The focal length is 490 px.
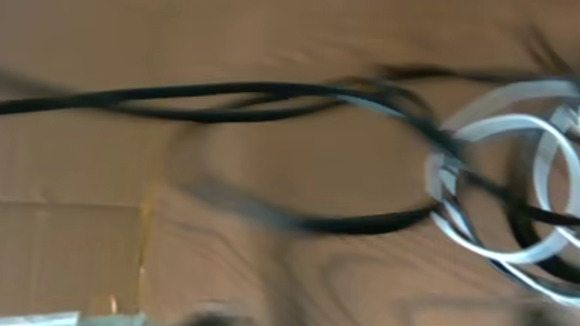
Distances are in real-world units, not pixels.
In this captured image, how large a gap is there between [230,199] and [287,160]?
0.495ft

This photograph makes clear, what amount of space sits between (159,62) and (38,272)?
0.435 m

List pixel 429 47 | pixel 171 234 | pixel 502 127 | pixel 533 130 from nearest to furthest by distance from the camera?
pixel 533 130 < pixel 502 127 < pixel 429 47 < pixel 171 234

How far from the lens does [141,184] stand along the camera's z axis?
3.232 feet

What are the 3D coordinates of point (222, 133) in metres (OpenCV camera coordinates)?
(-0.093, -0.042, 0.729)

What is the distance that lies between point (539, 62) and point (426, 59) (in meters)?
0.104

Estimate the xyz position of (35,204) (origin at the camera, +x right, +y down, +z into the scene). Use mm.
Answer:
(-434, 73, 907)

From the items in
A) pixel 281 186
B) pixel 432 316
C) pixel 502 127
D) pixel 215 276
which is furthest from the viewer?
pixel 215 276

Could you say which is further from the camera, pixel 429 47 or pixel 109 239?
pixel 109 239

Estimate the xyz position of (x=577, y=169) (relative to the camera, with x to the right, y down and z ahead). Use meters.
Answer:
(0.172, 0.004, 0.272)

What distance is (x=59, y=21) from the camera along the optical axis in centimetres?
89.7

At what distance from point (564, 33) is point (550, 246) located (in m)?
0.134

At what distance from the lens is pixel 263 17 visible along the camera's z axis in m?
0.652

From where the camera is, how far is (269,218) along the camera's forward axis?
58.7 cm

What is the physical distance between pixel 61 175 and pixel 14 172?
6.9 cm

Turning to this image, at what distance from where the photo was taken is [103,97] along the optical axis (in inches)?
37.04

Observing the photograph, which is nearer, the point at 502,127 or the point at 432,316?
the point at 502,127

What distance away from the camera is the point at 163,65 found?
0.985m

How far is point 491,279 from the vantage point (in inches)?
12.45

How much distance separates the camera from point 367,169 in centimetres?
44.1

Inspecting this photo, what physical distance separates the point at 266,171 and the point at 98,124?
0.468m

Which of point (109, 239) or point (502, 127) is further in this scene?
point (109, 239)

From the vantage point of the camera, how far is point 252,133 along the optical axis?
64.7 centimetres
